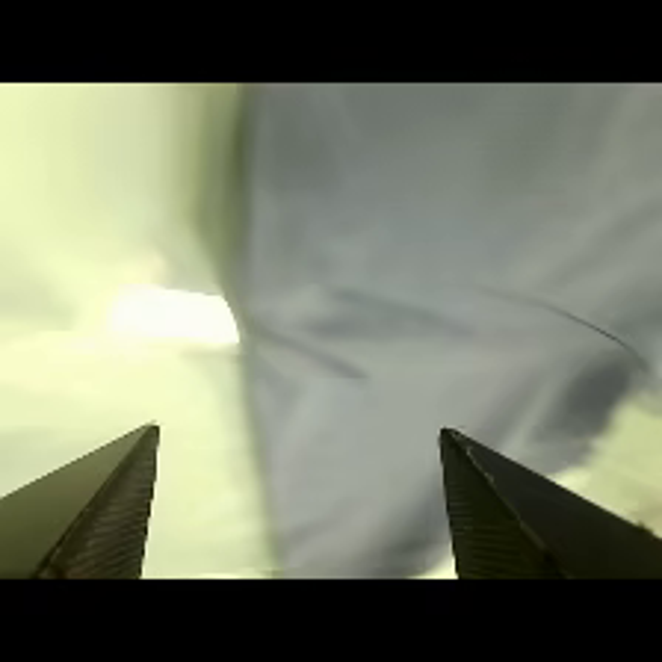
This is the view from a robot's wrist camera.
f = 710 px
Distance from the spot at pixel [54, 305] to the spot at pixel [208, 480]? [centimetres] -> Just about 9.7 cm.
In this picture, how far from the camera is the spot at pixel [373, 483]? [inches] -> The depth is 11.8 in.
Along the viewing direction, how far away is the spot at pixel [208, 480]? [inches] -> It's 9.6 in away.
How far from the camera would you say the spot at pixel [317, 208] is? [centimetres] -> Somewhere near 18.9 cm.
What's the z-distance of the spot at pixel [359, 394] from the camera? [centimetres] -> I'd say 25.3 cm.
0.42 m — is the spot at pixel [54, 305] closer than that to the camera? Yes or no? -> yes
